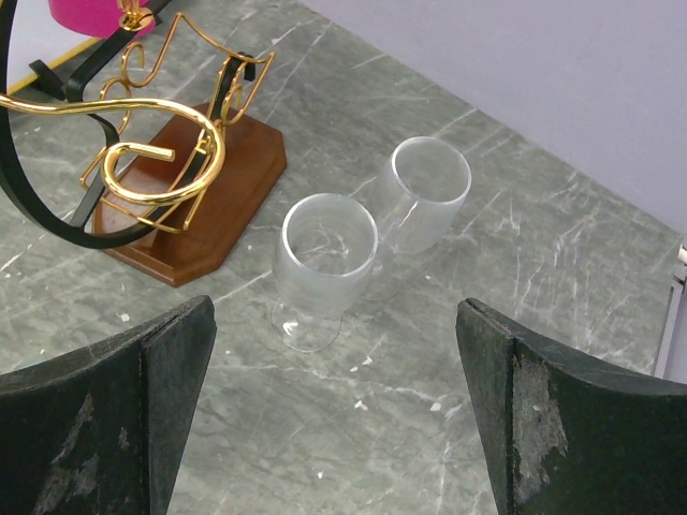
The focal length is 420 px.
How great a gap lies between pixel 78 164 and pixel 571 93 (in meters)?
0.56

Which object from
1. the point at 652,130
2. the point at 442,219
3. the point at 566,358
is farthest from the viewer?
the point at 652,130

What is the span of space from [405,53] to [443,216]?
1.274ft

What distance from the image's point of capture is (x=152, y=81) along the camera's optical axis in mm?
500

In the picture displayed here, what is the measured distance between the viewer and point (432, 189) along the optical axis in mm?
321

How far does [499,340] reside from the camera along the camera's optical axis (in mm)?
103

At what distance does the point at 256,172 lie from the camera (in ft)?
1.50

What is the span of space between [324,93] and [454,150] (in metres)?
0.29

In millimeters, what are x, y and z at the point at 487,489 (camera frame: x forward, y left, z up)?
(378, -123, -213)

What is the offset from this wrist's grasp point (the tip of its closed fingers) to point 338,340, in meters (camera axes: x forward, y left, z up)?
(0.261, 0.009, -0.067)

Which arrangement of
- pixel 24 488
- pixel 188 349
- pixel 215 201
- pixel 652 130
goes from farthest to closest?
pixel 652 130 → pixel 215 201 → pixel 188 349 → pixel 24 488

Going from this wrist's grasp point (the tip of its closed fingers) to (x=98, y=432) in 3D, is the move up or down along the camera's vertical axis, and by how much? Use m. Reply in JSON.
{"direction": "down", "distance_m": 0.018}

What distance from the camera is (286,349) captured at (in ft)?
1.30

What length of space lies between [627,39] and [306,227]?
40.7cm

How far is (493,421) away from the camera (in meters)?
0.11

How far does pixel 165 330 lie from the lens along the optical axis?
110 millimetres

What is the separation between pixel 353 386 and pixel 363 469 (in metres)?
0.07

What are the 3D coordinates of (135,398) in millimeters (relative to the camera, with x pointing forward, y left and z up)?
(96, 49, -33)

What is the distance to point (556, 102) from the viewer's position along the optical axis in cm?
52.2

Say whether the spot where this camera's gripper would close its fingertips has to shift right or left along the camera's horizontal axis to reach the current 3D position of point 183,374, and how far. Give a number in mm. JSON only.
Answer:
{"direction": "left", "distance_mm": 46}

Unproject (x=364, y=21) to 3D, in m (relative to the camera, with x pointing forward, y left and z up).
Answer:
(0.582, -0.018, 0.323)

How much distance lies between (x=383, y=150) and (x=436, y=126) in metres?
0.09

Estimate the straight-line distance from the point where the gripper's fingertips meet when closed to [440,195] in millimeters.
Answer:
193

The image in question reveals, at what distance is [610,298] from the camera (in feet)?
1.62

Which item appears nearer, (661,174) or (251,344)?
(251,344)

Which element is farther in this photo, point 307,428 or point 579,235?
point 579,235
